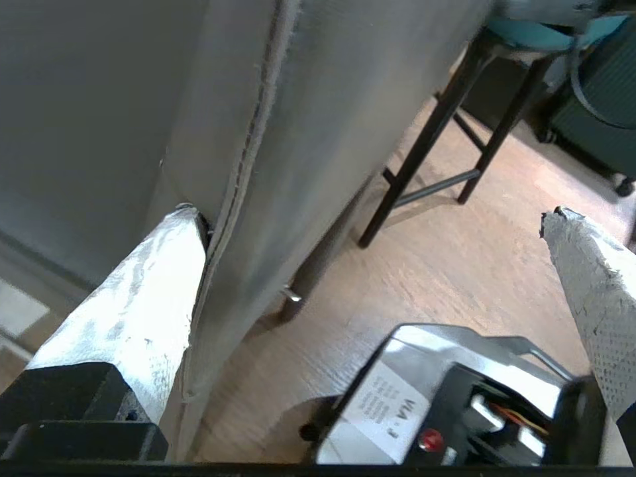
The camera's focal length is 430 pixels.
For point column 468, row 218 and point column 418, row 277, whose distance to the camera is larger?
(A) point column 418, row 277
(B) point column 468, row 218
(B) point column 468, row 218
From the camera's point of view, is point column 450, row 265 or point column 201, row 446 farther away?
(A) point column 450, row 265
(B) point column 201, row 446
(A) point column 450, row 265
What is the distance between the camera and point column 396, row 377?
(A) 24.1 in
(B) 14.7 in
(A) 24.1 in
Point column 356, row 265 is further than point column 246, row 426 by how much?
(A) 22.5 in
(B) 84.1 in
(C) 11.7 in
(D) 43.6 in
(C) 11.7 in
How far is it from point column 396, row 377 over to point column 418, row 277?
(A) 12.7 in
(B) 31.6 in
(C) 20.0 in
(C) 20.0 in
